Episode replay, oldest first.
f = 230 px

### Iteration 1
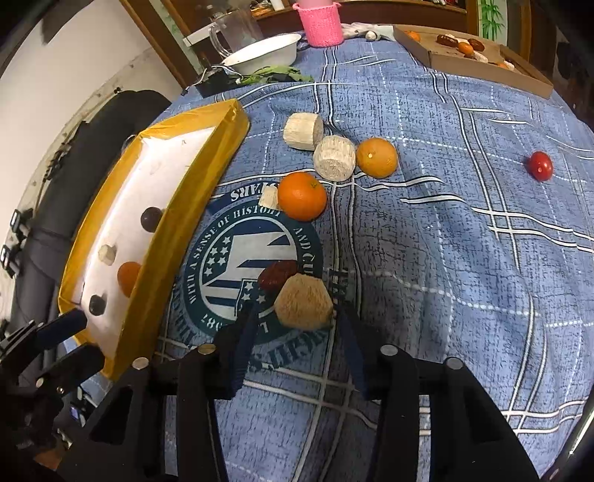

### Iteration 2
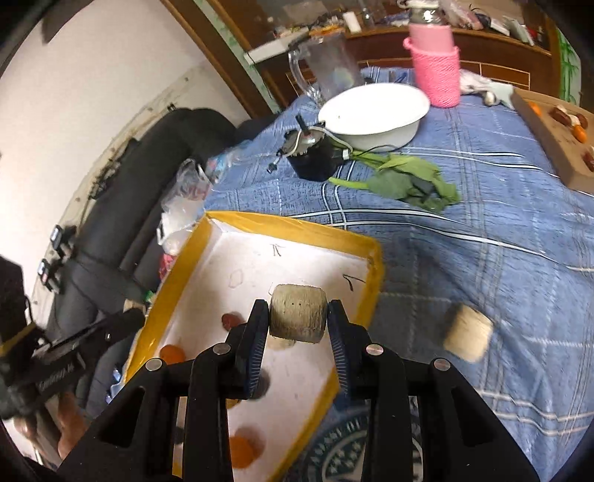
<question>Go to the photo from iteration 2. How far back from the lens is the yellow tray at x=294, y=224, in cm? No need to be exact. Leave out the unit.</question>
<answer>21</answer>
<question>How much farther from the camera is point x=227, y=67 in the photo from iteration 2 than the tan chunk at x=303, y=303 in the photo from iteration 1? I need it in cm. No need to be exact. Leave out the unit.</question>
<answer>78</answer>
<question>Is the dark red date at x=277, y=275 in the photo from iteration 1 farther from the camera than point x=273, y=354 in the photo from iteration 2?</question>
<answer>No</answer>
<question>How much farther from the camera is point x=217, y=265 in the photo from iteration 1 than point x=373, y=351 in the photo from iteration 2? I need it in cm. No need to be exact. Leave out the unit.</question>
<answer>10</answer>
